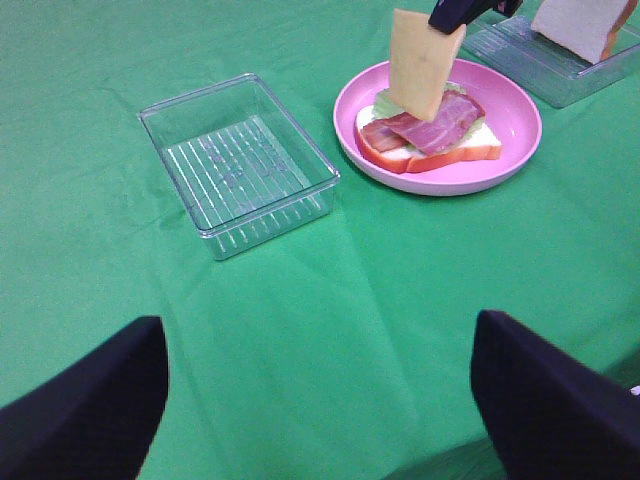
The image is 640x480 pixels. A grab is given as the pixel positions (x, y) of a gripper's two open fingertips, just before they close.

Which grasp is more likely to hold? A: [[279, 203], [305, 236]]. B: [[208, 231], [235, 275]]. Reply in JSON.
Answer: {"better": "A", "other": "off_balance"}

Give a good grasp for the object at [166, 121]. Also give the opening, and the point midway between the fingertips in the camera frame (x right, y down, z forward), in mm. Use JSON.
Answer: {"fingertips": [[265, 145], [294, 107]], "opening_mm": 68, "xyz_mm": [-40, -98, 524]}

